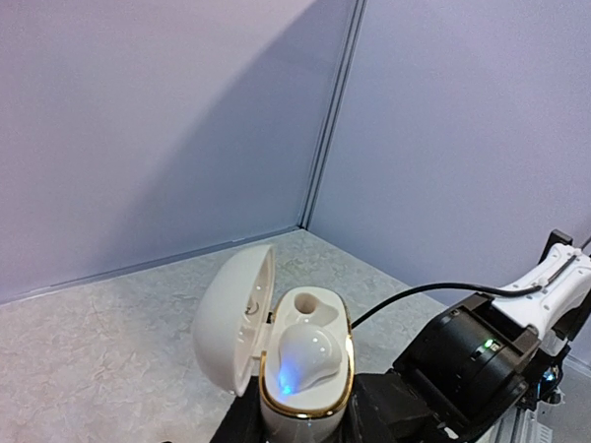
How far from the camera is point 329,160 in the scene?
3.402 feet

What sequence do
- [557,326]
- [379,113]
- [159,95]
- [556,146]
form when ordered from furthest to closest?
[379,113] > [556,146] > [159,95] > [557,326]

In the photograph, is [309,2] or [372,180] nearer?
[309,2]

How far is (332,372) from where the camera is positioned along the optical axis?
73 millimetres

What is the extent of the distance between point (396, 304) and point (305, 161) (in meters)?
0.500

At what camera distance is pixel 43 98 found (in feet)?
1.315

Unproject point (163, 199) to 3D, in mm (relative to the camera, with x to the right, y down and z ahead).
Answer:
(-279, -46, 670)

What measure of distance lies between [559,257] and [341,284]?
0.557 meters

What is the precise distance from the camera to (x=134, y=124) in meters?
0.549

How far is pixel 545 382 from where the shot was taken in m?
0.485

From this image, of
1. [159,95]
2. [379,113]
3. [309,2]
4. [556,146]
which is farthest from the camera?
[379,113]

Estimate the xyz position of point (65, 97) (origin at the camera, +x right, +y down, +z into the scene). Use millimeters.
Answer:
(-373, -198, 430)

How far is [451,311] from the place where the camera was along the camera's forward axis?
212mm

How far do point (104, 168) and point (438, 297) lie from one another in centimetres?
86.4

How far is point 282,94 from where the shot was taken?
2.657 ft

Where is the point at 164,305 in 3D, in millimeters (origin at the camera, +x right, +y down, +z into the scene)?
(-238, 153, 567)

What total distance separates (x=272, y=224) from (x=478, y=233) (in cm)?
58.6

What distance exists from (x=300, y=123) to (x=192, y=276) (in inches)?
20.18

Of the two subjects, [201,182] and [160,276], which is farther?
[201,182]

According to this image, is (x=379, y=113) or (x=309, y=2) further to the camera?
(x=379, y=113)

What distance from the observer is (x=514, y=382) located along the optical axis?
0.161 m

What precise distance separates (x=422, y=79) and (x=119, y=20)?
73.7 cm

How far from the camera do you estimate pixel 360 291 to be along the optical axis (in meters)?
0.772
